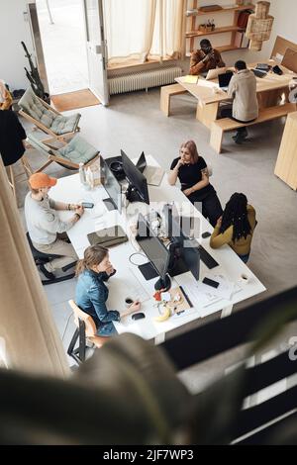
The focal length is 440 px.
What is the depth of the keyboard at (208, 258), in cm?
365.4
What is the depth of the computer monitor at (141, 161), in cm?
458.6
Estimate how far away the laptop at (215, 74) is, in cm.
676.6
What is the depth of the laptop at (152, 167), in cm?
462.5
